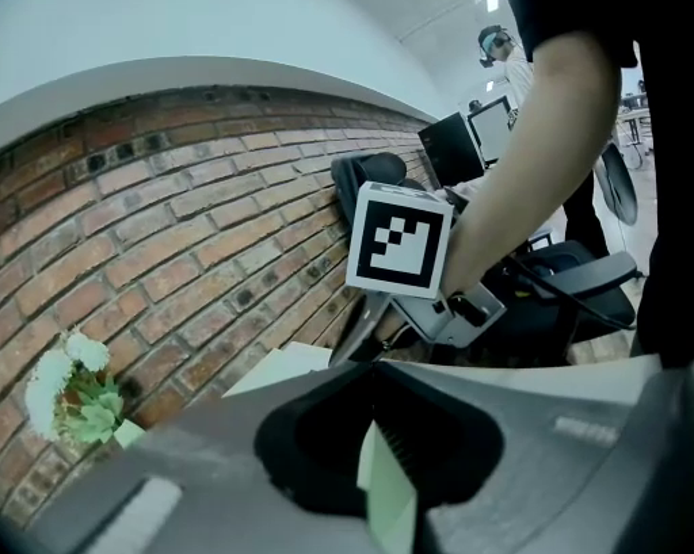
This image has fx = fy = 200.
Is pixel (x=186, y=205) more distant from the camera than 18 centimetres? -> yes
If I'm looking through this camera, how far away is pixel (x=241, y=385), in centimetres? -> 29.4
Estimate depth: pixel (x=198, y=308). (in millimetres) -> 368
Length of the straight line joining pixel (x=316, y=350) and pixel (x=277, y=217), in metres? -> 0.345
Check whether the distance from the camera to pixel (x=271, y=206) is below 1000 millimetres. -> yes
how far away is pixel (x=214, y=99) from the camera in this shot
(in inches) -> 15.6
